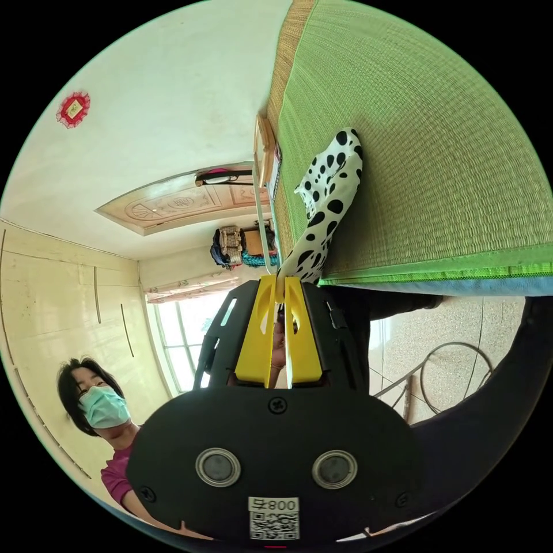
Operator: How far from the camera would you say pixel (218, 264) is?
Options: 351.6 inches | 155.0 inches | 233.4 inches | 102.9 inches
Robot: 102.9 inches
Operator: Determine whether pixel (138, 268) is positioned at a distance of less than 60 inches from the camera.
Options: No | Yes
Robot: No
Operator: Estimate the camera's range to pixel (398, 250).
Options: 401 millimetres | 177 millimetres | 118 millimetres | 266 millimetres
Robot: 177 millimetres
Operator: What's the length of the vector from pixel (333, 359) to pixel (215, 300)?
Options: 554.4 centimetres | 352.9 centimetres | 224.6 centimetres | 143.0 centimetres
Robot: 352.9 centimetres
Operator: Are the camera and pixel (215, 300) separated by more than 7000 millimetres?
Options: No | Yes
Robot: No
